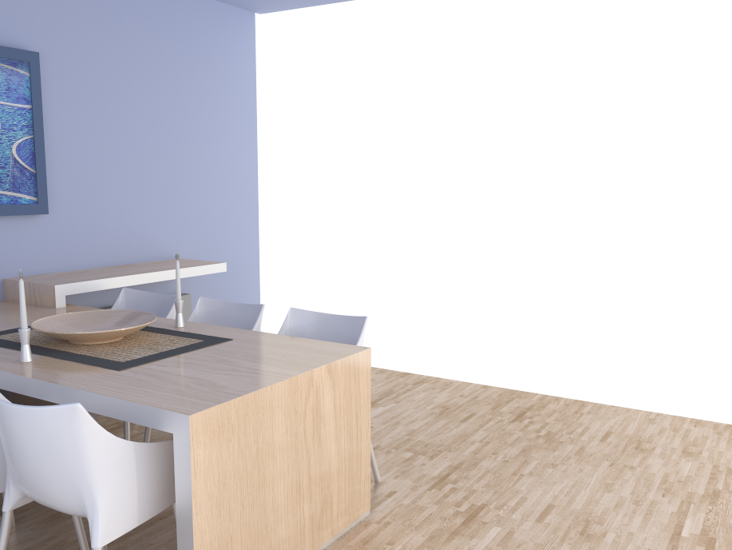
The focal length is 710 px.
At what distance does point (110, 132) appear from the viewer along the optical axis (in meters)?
4.53

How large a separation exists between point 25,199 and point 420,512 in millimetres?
2763

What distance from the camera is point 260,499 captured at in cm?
235

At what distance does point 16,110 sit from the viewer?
3924 mm

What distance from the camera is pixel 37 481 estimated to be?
2.04 meters

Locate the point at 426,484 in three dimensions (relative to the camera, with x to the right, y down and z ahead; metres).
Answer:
(0.28, 0.97, 3.27)

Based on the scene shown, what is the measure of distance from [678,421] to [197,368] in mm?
2963

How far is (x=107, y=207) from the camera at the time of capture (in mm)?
4551

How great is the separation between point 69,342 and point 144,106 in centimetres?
228

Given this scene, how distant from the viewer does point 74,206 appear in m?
4.35

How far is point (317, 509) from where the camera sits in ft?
8.65

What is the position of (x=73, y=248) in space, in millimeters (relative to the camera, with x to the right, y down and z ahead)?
(-1788, -162, 4360)

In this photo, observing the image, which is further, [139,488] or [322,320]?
[322,320]

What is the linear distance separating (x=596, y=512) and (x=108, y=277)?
2.85 metres

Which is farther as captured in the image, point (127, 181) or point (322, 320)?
point (127, 181)

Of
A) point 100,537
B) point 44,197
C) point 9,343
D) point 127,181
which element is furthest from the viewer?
point 127,181

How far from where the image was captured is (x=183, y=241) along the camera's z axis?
5.13m

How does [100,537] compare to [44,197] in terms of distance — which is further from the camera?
[44,197]

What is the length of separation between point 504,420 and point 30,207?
2.98m

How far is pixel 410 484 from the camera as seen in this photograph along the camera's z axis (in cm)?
327

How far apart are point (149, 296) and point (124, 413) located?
1.87m

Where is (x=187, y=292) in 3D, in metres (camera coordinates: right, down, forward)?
(-1.30, 0.13, 5.19)

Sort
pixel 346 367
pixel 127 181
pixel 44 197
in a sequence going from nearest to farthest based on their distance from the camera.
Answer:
pixel 346 367 < pixel 44 197 < pixel 127 181
